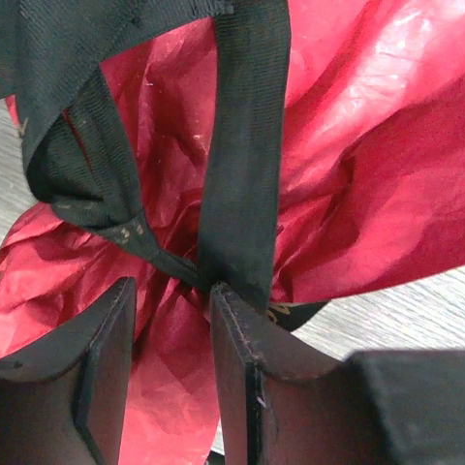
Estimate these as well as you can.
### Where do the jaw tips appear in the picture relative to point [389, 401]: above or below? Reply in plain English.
The jaw tips appear above point [389, 401] in the picture.

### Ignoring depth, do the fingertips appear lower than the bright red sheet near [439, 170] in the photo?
Yep.

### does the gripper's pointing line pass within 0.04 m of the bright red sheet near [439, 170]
Nope.

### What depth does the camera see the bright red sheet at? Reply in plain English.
The camera is 0.133 m from the bright red sheet.

